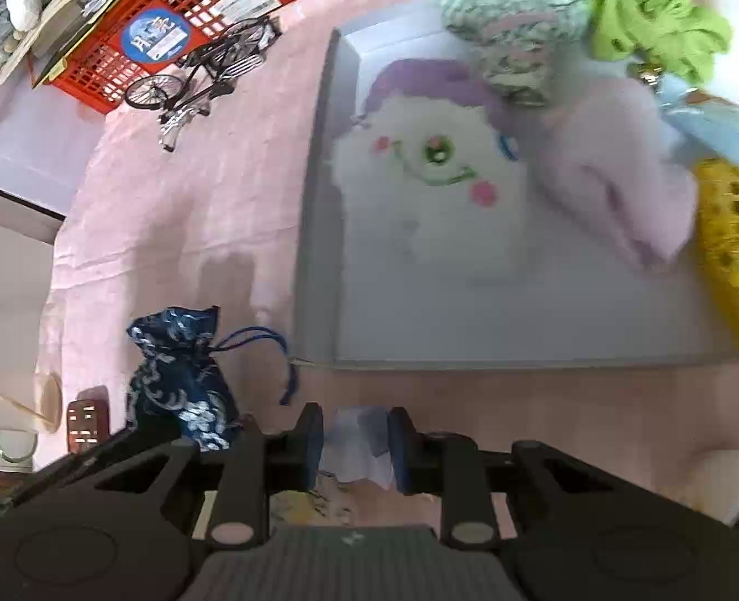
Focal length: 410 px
Prompt: In terms of distance to the camera, which is greater: pixel (703, 361) or pixel (149, 438)?
Response: Pixel (149, 438) sits farther back.

Prompt: Checking: how far is pixel (253, 395) from my camera right now?
Response: 22.8 centimeters, roughly.

Prompt: I wonder if pixel (468, 129) is further away from the camera than pixel (370, 308). (Y/N)
Response: N

